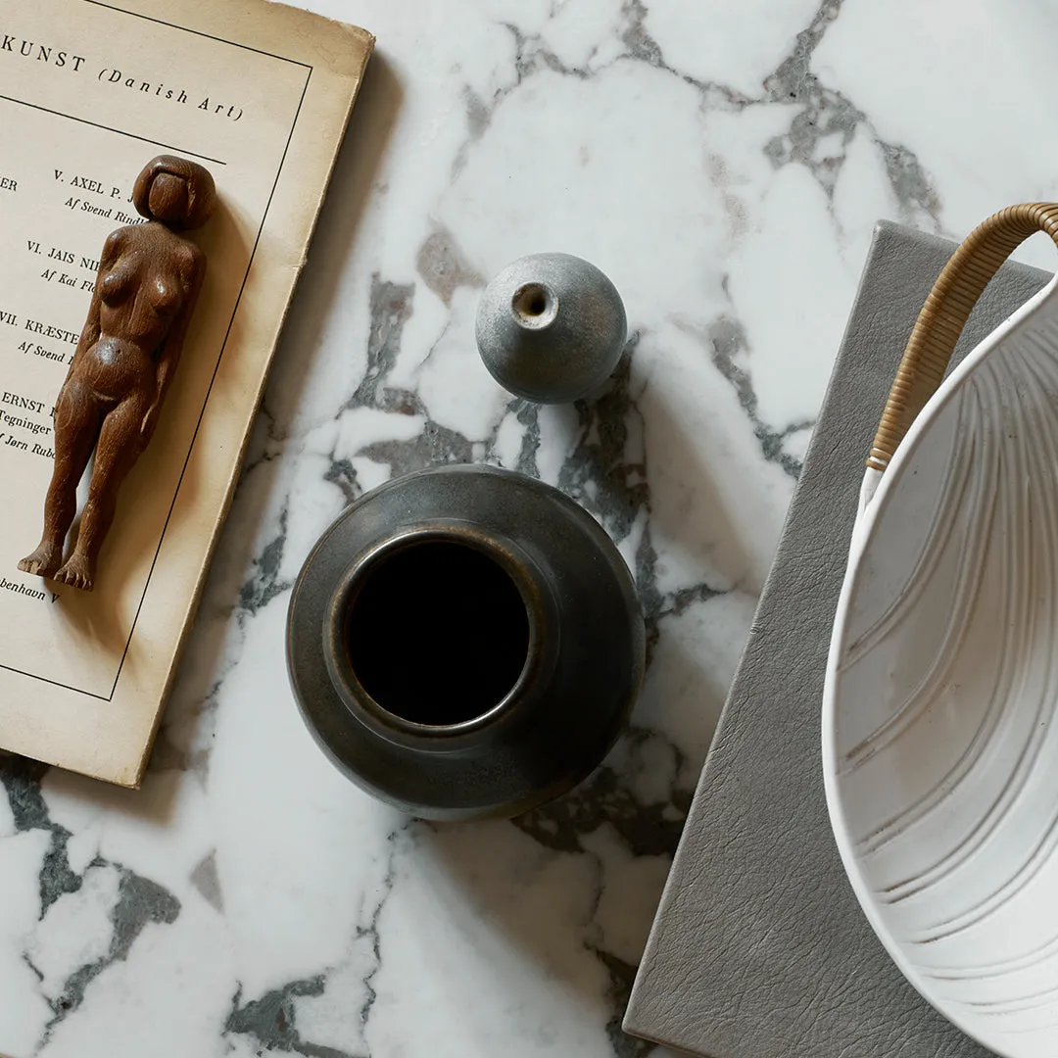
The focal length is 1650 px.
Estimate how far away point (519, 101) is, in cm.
46.5
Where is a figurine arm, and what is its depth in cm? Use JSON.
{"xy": [173, 341], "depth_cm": 45.2}
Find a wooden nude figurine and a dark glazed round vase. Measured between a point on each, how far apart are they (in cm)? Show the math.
Wooden nude figurine: pixel (122, 360), depth ≈ 44.5 cm
Dark glazed round vase: pixel (464, 644), depth ≈ 41.3 cm
Difference across the image ≈ 11.9 cm
Depth difference = 44.5 - 41.3 = 3.2 cm
Distance = √(difference across the image² + depth difference²) = √(11.9² + 3.2²) = 12.3 cm
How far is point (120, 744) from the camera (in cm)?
45.5
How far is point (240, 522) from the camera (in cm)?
46.2
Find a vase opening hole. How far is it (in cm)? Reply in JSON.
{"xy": [437, 633], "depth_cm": 41.3}
